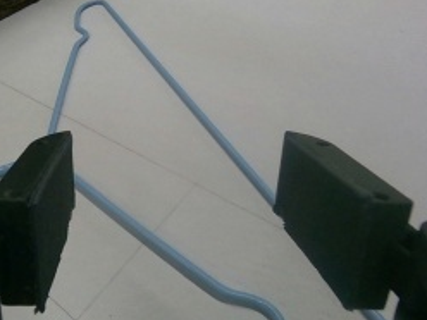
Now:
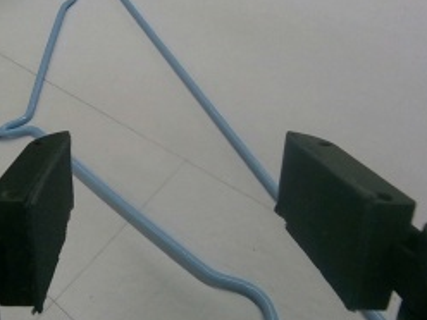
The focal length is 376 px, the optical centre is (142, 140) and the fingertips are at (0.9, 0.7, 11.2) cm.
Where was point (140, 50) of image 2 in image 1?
[148, 82]
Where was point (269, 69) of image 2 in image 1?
[271, 94]
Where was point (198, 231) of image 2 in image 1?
[210, 250]
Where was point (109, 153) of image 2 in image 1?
[122, 179]
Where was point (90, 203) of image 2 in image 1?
[107, 227]
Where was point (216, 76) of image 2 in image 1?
[220, 103]
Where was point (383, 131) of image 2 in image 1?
[384, 148]
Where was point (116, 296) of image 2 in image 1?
[134, 315]
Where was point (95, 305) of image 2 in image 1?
out of view
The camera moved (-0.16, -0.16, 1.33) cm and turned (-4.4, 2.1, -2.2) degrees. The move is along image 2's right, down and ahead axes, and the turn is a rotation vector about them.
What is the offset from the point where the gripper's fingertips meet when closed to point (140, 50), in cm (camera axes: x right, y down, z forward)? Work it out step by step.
Same point in image 1: (148, 82)
Lens distortion: small
Without the rotation = (148, 82) rotated by (4.4, -2.1, 2.2) degrees = (137, 52)
Shift in x = 137 - 140 = -3 px, too small to triangulate
Depth ~ 26.4 cm
Right of the camera = (x - centre x) * depth / focal length = (140 - 142) * 26.4 / 376 = -0.1 cm
Down from the camera = (y - centre y) * depth / focal length = (50 - 140) * 26.4 / 376 = -6.3 cm
Offset = (right, down, depth) - fingertips = (-0.1, -6.3, 26.4) - (0.9, 0.7, 11.2) = (-1.0, -7.0, 15.2) cm
Between the fingers? no
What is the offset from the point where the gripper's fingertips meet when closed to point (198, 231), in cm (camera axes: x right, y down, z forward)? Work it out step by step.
Same point in image 1: (210, 250)
Lens distortion: small
Without the rotation = (210, 250) rotated by (4.4, -2.1, 2.2) degrees = (191, 221)
Shift in y = 221 - 231 = -10 px
Pixels from centre = 221 - 140 = 81 px
Depth = (focal length * move down - pixels from centre * move ahead) / shift = (376 * (-0.16) - 81 * 1.33) / (-10) = (-60.16 - 107.73) / (-10) = -167.89 / (-10) = 16.8 cm
Right of the camera = (x - centre x) * depth / focal length = (198 - 142) * 16.8 / 376 = 2.5 cm
Down from the camera = (y - centre y) * depth / focal length = (231 - 140) * 16.8 / 376 = 4.1 cm
Offset = (right, down, depth) - fingertips = (2.5, 4.1, 16.8) - (0.9, 0.7, 11.2) = (1.6, 3.4, 5.6) cm
Between the fingers? no
